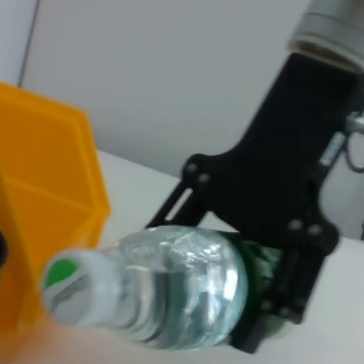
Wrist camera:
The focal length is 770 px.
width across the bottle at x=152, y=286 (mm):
55
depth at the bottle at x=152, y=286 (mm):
342
